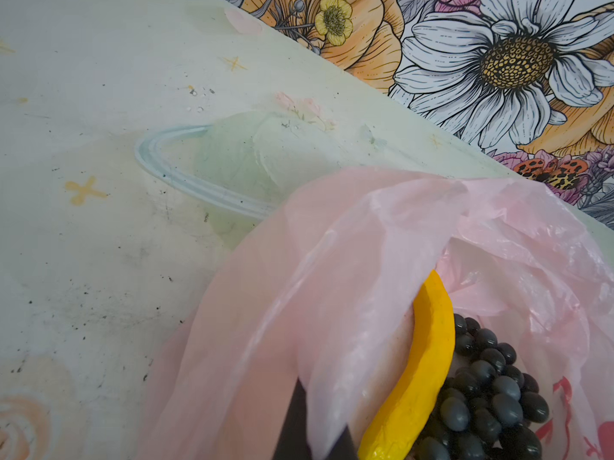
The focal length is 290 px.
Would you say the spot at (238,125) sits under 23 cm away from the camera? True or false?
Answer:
false
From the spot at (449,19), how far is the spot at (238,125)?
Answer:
35.1 cm
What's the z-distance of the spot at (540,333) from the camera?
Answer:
26.3 cm
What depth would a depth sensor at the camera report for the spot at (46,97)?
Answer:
22.1 cm
